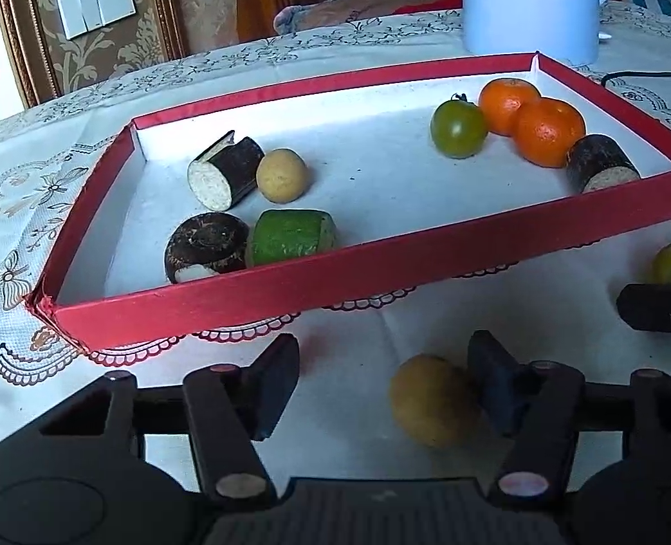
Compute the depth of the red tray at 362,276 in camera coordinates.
About 189 millimetres
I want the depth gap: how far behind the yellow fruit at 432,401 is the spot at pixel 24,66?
About 570 millimetres
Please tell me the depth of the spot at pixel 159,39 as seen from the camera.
About 957 millimetres
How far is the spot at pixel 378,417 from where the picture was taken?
About 156 millimetres
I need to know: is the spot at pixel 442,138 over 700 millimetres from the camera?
Nope
